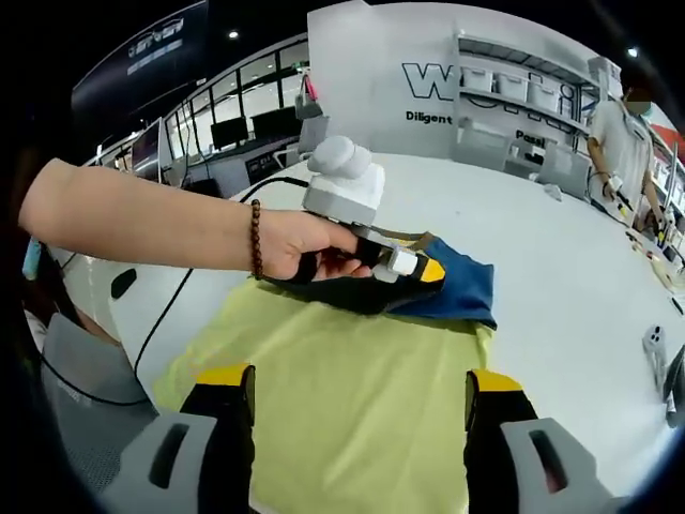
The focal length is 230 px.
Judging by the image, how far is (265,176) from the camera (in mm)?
2131

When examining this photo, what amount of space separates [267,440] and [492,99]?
2.68m

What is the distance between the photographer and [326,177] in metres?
0.18

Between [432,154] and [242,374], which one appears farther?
[432,154]

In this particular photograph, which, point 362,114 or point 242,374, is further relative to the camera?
point 362,114

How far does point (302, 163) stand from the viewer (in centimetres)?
93.5

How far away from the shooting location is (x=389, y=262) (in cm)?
21.4

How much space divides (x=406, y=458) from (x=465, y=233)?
1.277 feet

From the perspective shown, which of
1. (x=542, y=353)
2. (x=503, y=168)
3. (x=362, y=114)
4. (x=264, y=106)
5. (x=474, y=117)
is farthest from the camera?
(x=264, y=106)

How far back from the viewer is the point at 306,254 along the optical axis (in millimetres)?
204

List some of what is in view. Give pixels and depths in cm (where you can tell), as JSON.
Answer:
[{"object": "dark cable", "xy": [167, 310]}, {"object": "yellow garment", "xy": [343, 364], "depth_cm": 22.0}, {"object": "white table", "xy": [557, 257]}, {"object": "person", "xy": [629, 134]}]

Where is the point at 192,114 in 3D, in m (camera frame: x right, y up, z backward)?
(-3.888, 3.669, -3.335)

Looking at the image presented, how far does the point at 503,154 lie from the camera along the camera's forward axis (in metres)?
1.35

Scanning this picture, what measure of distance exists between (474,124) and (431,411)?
2325 millimetres

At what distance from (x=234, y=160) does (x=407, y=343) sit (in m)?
2.36

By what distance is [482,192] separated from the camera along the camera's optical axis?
0.59 meters

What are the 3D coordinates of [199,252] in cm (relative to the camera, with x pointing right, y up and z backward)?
(-12.4, 1.3, -14.9)

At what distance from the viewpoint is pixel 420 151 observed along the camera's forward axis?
233.7 cm
